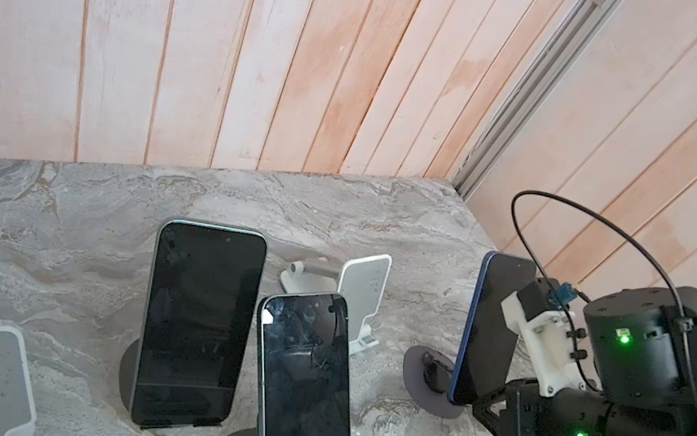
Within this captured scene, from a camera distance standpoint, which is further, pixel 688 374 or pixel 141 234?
pixel 141 234

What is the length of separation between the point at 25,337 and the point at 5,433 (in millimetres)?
89

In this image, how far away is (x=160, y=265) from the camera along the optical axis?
30.2 cm

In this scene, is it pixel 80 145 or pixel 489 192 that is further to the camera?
pixel 489 192

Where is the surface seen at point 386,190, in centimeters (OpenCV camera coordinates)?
(5.9, -3.4, 74.4)

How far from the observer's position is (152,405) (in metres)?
0.327

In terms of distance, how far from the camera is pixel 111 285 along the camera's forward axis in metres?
0.427

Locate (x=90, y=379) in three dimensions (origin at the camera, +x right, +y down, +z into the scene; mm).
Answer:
(-199, 118, 363)

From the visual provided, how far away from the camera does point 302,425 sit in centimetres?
31.7

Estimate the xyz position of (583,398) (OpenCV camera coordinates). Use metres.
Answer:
(0.181, 0.131, 0.348)

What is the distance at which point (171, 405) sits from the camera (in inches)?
13.10

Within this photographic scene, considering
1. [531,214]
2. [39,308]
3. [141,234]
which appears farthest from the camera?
[531,214]

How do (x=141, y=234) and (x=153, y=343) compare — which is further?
(x=141, y=234)

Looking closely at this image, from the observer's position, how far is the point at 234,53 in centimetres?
53.5

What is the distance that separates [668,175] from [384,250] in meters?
0.408

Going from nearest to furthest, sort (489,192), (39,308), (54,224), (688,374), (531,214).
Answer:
(688,374) → (39,308) → (54,224) → (531,214) → (489,192)

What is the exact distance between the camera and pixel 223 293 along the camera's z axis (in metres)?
0.324

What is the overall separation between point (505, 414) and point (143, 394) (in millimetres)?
276

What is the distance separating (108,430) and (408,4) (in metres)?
0.528

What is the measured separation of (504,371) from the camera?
46.4 centimetres

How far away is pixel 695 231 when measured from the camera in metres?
0.633

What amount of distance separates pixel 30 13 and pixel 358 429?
44.0 cm

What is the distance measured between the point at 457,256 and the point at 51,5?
0.549 meters
